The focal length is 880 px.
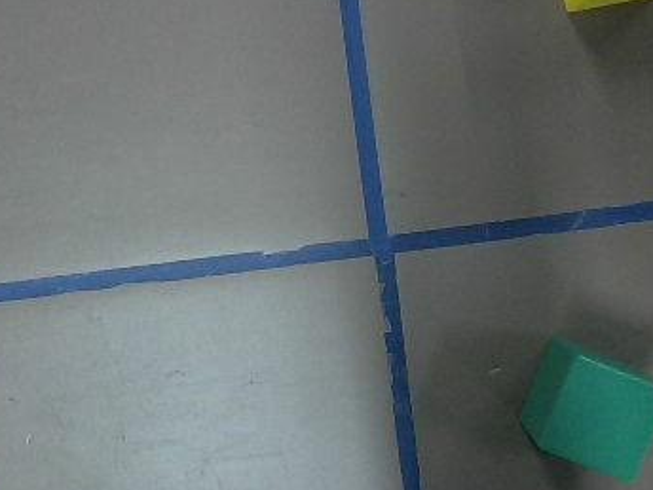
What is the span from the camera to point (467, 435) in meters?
0.473

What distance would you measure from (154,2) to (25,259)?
152 mm

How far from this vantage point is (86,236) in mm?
466

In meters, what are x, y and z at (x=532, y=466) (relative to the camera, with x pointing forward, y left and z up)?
(0.474, -0.110, -0.118)

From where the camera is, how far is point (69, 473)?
1.566 feet

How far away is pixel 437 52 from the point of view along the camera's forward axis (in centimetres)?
45.5

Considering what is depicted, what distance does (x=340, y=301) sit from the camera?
46.7 centimetres

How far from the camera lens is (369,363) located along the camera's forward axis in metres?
0.470

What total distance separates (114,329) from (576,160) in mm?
259

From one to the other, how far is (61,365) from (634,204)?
31.5cm

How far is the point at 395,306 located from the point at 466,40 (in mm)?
143

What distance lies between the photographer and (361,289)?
1.531 feet

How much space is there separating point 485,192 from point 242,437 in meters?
0.184

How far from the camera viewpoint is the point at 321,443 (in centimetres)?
47.4

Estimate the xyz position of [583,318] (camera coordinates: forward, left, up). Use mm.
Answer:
(467, -136, -39)

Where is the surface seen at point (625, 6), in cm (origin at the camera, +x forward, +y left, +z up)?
(45.2, -15.3, 12.2)

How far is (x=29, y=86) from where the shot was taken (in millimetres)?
459

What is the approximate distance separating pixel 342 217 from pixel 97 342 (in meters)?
0.147
